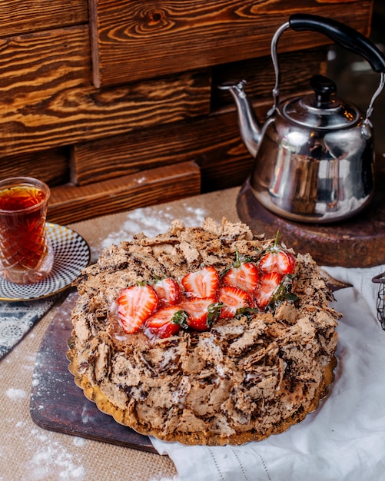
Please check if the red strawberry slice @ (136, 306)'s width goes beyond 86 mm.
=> no
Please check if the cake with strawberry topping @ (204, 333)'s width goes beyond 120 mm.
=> yes
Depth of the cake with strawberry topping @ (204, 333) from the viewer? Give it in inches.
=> 36.0 in
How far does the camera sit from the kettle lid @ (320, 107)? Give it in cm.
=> 110.9 cm
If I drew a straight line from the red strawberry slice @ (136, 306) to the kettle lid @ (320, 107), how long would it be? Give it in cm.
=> 34.4 cm
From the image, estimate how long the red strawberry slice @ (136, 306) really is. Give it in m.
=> 0.049 m
